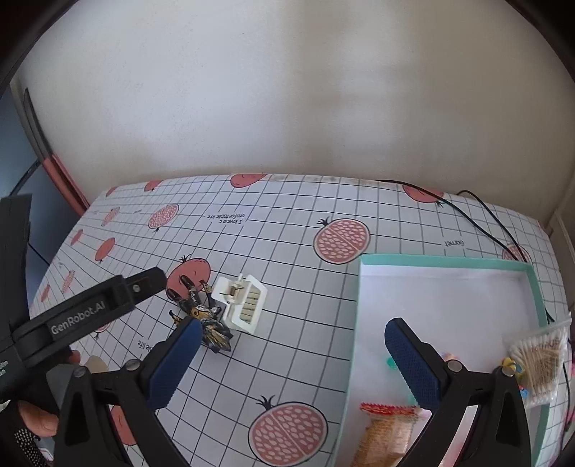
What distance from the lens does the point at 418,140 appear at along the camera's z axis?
27.8 cm

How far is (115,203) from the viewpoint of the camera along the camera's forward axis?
469 millimetres

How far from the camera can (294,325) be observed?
20.0 cm

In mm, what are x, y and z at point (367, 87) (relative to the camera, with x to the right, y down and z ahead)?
(112, -245, 245)

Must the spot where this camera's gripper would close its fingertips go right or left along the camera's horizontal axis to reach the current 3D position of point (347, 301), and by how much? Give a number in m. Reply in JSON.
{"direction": "right", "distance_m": 0.052}

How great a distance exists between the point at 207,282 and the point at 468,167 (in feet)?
1.45

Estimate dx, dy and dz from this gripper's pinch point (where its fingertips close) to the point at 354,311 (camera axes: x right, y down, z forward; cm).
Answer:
(5.8, 1.8, 6.8)

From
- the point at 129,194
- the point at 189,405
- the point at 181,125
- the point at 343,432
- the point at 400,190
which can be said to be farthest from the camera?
the point at 129,194

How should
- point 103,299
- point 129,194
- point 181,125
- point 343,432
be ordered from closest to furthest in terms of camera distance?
point 103,299 < point 343,432 < point 181,125 < point 129,194

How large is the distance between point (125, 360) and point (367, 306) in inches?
11.67

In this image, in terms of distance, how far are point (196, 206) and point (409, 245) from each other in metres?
0.33

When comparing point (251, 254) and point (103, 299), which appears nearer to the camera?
point (103, 299)

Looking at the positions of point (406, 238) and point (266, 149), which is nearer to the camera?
point (406, 238)

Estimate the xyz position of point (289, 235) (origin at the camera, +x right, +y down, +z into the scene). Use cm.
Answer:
(-0.3, -2.1, 26.8)

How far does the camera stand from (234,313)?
18.2cm

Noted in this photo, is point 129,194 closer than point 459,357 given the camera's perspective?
No

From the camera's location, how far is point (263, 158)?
0.41 meters

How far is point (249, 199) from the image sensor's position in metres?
0.33

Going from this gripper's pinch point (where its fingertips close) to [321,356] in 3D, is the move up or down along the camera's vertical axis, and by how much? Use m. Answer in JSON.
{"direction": "down", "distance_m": 0.054}

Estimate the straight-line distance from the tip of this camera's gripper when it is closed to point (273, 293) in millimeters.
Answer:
98

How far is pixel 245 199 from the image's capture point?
0.33 m

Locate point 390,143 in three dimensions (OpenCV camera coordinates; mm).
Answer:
(162, -180, 305)

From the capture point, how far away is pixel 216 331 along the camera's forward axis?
17.5 centimetres

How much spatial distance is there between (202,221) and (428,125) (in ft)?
1.26

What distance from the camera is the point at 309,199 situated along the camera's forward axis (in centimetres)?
30.1

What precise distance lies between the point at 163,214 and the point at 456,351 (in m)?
0.47

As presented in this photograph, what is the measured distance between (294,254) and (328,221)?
2.46 inches
